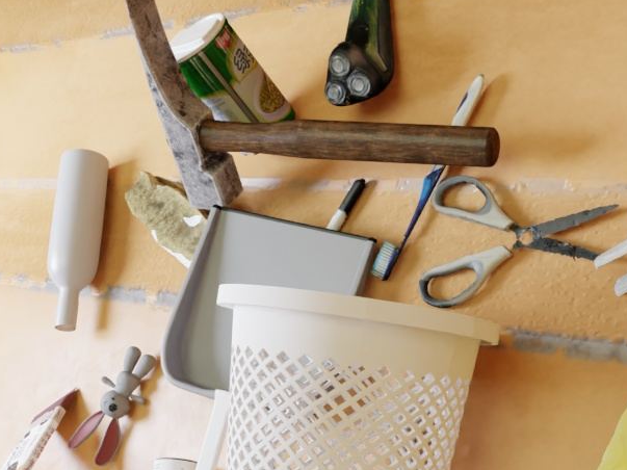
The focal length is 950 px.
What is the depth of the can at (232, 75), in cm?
87.7
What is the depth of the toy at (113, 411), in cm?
90.0
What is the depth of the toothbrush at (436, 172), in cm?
77.9
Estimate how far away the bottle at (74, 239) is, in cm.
100.6
